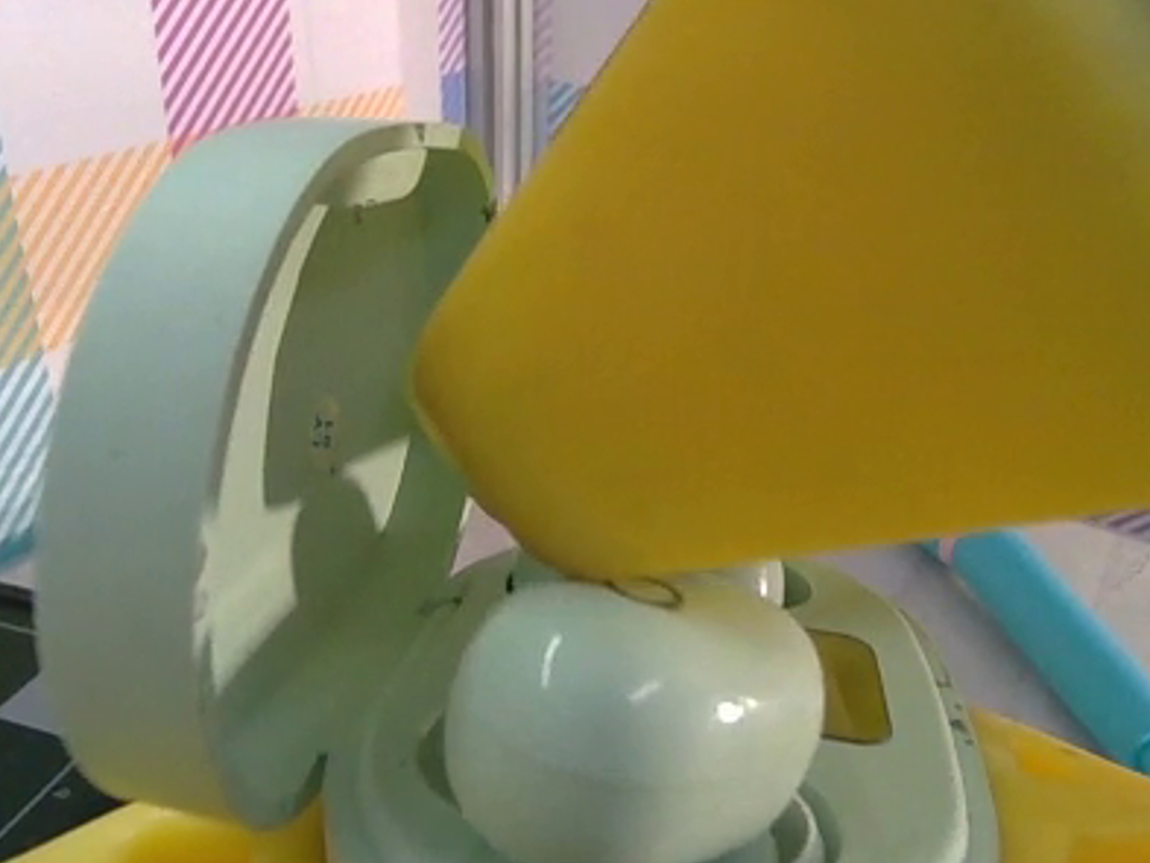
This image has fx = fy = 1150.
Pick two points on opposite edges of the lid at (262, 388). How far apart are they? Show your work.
Actual size ≈ 3.5 cm
Opposite edges: (225, 815), (285, 124)
Size in the image = √((285 − 225)² + (815 − 124)²) = 694 px
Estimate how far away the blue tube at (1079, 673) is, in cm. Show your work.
Actual size ≈ 3.2 cm
Opposite edges: (1057, 694), (1116, 641)
Size in the image = √((1116 − 1057)² + (694 − 641)²) = 79 px
Depth = focal length × actual size ÷ size in the image = 1150 × 3.2 ÷ 79 = 46.6 cm
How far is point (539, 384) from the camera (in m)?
0.05
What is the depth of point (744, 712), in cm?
5.1
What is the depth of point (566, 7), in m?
0.76
